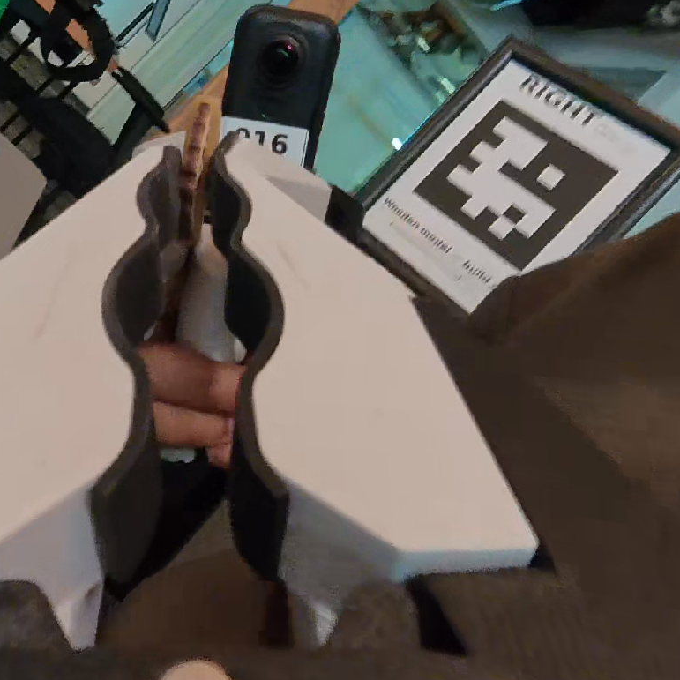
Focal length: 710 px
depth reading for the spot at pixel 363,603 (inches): 2.6
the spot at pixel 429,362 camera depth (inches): 3.5
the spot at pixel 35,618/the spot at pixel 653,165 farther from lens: spot at pixel 653,165
